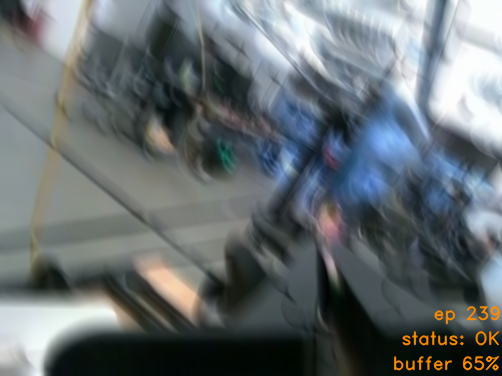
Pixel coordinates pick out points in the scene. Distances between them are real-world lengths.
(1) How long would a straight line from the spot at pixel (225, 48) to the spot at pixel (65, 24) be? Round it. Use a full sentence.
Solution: Measured point to point, the spot at pixel (225, 48) and the spot at pixel (65, 24) are 2.6 m apart.
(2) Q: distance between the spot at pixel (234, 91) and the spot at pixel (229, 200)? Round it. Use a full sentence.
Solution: A string stretched from the spot at pixel (234, 91) to the spot at pixel (229, 200) would measure 1.8 m.
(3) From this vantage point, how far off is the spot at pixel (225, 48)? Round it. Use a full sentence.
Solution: The z-distance from the camera to the spot at pixel (225, 48) is 5.5 m.
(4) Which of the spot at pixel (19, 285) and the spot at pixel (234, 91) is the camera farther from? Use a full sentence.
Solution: As for the spot at pixel (19, 285) and the spot at pixel (234, 91), the farther away is the spot at pixel (234, 91).
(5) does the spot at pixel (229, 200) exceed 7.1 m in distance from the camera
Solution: No
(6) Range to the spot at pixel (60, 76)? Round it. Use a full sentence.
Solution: The image puts the spot at pixel (60, 76) at a depth of 5.4 m.
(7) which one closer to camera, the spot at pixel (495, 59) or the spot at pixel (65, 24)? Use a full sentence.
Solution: Of the spot at pixel (495, 59) and the spot at pixel (65, 24), the shallower in depth is the spot at pixel (495, 59).
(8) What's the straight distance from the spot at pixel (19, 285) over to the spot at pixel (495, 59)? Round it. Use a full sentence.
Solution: The actual distance between the spot at pixel (19, 285) and the spot at pixel (495, 59) is close to 5.0 m.
